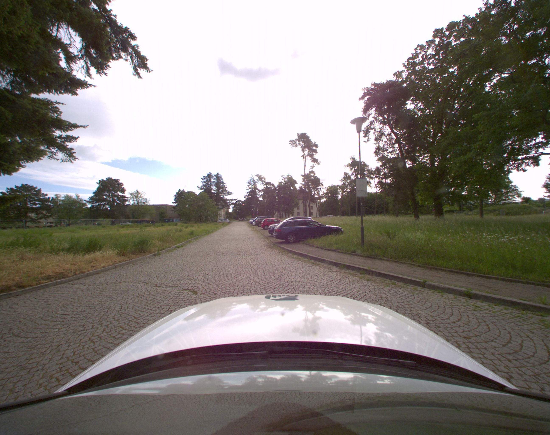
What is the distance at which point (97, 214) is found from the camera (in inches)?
2916

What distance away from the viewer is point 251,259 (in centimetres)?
801

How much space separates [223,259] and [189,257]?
179 centimetres

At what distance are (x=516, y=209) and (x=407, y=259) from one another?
79550 mm

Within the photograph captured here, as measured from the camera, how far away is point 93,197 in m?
79.7

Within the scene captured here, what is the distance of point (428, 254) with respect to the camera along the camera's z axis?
6209mm

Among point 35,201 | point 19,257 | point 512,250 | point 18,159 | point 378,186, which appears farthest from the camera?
point 35,201

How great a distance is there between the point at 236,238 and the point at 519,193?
116m

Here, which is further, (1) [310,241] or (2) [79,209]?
(2) [79,209]

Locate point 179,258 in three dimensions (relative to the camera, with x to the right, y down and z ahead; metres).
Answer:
(-4.10, 1.73, 8.47)

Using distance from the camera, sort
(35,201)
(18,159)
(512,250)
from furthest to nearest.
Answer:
(35,201)
(18,159)
(512,250)

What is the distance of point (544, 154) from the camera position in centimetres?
1439

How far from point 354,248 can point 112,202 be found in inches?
3881

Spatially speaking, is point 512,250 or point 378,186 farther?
point 378,186

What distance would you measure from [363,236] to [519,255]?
4088 millimetres

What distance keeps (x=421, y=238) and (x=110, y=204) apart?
9841 cm

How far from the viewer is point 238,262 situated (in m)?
7.26

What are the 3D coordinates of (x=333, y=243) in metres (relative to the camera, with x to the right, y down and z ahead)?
(2.59, 1.26, 9.67)

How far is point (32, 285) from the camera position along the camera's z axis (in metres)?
5.22

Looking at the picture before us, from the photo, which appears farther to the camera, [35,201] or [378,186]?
[35,201]

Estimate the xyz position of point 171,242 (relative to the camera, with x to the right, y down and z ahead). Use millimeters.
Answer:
(-7045, 1686, 13559)

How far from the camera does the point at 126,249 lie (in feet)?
29.7
